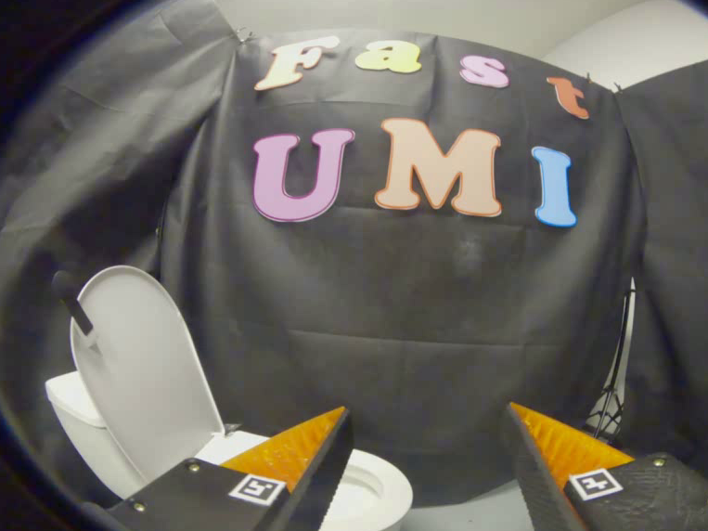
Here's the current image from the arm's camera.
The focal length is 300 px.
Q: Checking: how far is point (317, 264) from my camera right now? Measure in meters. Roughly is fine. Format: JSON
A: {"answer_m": 0.81}
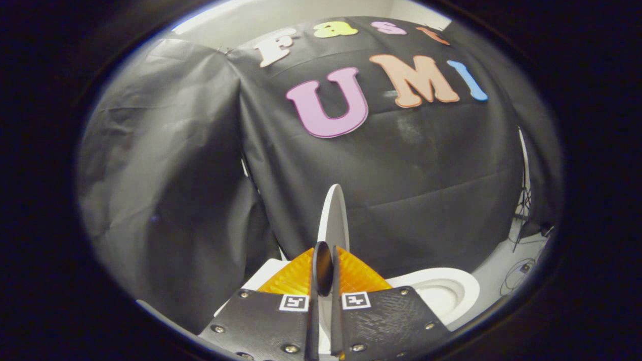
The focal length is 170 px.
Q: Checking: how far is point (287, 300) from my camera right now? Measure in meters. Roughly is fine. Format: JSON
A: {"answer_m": 0.06}
